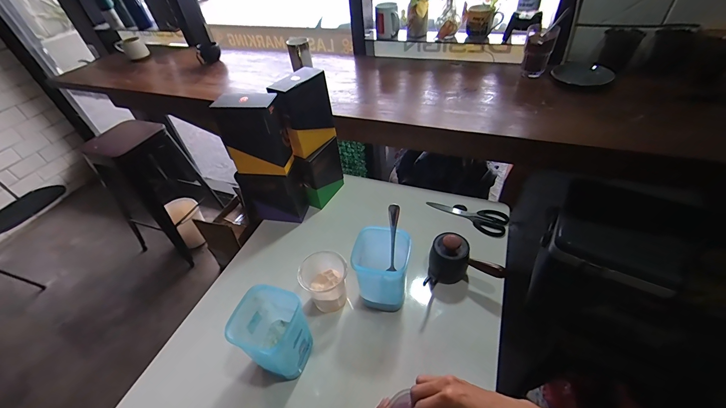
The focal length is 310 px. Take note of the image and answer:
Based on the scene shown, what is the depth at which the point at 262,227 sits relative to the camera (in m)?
0.778

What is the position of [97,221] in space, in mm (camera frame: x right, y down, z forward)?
(-1806, 120, 2128)

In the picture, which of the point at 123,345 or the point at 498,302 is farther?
the point at 123,345

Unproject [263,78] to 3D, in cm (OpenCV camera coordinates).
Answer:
(-33.1, -41.7, 104.1)

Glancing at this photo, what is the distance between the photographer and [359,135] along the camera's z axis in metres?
0.865

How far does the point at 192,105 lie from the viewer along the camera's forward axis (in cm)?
135.6

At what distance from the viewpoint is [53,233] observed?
6.425 feet

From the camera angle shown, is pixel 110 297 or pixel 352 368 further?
pixel 110 297

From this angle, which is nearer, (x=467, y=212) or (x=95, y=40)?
(x=467, y=212)

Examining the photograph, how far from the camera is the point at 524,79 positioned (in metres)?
0.852

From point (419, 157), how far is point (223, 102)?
0.635 metres

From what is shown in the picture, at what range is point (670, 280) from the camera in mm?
706

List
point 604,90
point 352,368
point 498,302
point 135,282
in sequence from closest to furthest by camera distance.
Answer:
point 352,368
point 498,302
point 604,90
point 135,282

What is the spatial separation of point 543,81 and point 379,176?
79.6 centimetres

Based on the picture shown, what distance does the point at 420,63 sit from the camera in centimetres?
105.8

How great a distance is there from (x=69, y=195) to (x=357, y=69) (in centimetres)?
226.7

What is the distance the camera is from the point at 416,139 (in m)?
0.787

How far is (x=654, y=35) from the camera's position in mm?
730

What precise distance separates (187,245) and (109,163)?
547mm

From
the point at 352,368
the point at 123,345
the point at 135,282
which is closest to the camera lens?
the point at 352,368

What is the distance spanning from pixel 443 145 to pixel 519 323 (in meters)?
0.676

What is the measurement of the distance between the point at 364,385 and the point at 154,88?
1.269 metres

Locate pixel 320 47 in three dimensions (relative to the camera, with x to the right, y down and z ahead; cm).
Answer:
(-16.5, -61.5, 122.7)
